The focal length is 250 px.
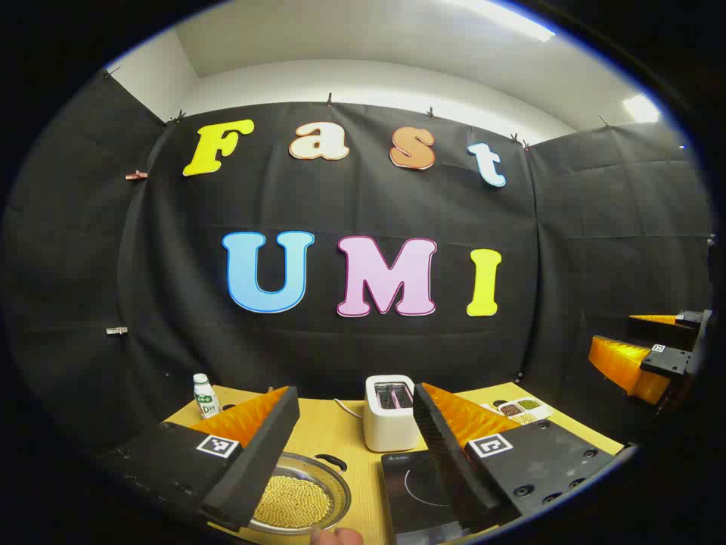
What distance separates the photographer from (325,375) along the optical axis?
0.78 metres

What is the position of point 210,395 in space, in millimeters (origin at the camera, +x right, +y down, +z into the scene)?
(-379, 348, 442)

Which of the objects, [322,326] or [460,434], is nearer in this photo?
[460,434]

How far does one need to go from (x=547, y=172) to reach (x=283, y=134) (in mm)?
1192

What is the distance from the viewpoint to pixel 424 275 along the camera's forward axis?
0.84m

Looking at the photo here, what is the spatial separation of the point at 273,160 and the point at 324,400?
962mm

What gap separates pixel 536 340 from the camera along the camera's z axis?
79.2 centimetres

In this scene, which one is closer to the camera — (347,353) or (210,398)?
(210,398)

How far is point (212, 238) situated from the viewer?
0.72 m

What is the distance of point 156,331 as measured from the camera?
0.66 meters

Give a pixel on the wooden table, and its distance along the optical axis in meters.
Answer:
(333, 434), 0.497 meters

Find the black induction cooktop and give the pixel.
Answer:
(413, 488)

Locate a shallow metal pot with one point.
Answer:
(333, 484)

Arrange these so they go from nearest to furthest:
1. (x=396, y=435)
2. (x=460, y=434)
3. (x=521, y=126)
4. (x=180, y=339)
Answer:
(x=460, y=434) → (x=396, y=435) → (x=180, y=339) → (x=521, y=126)

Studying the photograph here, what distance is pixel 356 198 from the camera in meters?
0.78

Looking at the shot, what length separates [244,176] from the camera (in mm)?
731

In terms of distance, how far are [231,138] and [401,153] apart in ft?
2.25

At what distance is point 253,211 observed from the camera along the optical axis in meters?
0.73

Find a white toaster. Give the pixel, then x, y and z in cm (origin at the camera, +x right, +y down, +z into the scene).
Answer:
[389, 412], at (5.6, 31.6, 40.8)

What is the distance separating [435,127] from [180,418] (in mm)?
1502

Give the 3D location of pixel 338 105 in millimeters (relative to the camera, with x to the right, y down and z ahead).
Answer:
(-94, -787, 776)
